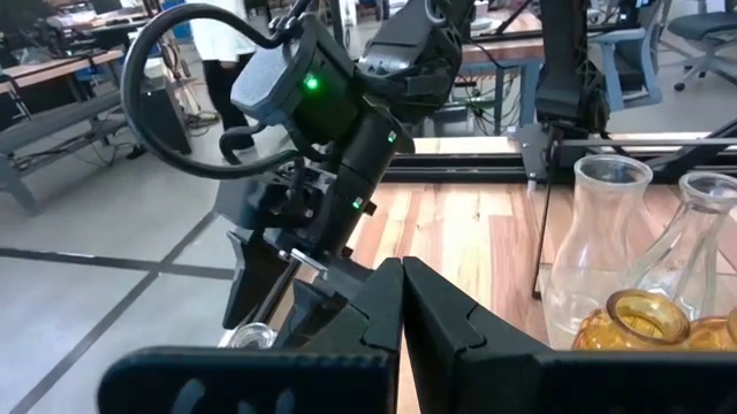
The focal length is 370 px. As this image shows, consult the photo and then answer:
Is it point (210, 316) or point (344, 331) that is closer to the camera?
point (344, 331)

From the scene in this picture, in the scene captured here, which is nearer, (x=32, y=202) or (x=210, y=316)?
(x=210, y=316)

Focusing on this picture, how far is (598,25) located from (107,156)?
389.9 cm

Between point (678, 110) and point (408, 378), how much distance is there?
10.734ft

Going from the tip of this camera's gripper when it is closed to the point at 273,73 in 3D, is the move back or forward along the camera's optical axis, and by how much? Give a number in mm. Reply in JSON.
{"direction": "forward", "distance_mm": 120}

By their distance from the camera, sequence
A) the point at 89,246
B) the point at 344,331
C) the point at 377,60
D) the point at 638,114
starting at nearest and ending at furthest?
the point at 344,331 < the point at 377,60 < the point at 89,246 < the point at 638,114

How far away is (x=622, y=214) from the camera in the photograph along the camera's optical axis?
25.7 cm

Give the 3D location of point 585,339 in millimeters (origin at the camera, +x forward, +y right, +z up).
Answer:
(218, 126, -76)

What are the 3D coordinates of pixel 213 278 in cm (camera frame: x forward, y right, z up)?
(184.3, -78.0, -34.0)

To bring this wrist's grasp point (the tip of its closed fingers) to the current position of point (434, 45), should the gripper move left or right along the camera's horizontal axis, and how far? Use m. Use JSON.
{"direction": "right", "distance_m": 0.038}

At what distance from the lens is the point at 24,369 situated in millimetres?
1509

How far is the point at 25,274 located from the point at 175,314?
1123 mm

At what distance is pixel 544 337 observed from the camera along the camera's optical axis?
36.4cm

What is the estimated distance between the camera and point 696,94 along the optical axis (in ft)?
9.267

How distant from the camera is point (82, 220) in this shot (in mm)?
2505

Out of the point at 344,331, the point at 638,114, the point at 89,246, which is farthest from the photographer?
the point at 638,114

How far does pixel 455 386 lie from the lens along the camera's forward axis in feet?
0.202

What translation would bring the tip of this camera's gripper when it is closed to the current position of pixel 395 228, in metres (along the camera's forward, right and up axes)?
(0.432, 0.025, -0.007)

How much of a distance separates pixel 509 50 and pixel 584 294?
4.500 feet

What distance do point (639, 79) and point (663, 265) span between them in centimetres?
189.8

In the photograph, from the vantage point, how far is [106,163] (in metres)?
3.315

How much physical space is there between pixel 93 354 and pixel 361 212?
5.880 feet

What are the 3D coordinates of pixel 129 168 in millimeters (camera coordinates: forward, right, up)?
(3158, -2060, 357)

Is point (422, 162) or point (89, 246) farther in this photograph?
point (89, 246)

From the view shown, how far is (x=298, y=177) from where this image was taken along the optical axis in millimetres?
249

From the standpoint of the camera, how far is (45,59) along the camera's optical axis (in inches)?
118.43

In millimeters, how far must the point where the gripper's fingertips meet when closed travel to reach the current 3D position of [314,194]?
161
